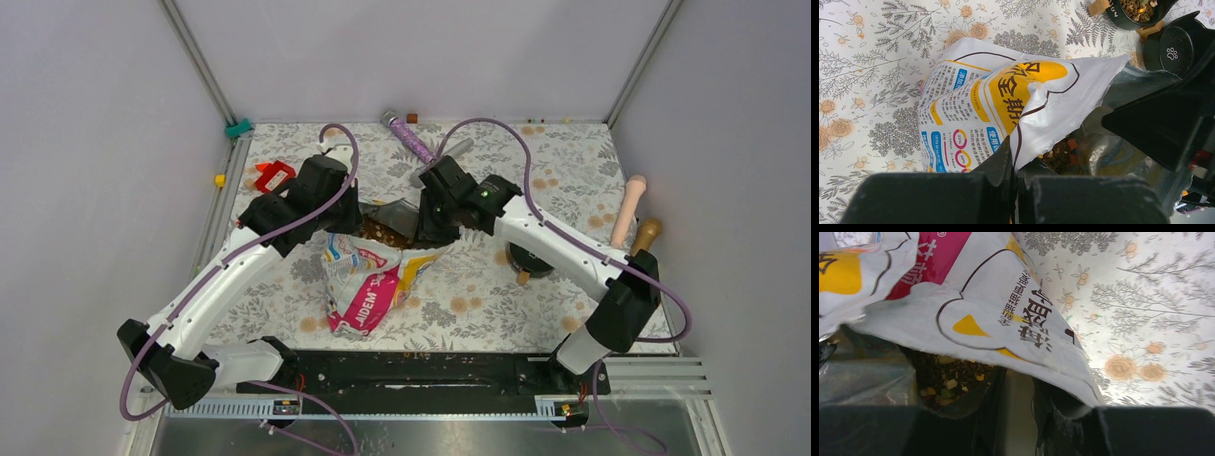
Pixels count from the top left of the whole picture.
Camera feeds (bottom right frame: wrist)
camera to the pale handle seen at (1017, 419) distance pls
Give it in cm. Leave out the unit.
12.2
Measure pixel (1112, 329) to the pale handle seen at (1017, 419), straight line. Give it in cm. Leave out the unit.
21.9
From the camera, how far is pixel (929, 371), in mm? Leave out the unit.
242
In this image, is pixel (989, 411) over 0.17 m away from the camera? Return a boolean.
false
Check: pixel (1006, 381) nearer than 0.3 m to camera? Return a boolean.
true
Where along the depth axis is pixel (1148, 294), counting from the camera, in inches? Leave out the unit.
9.8
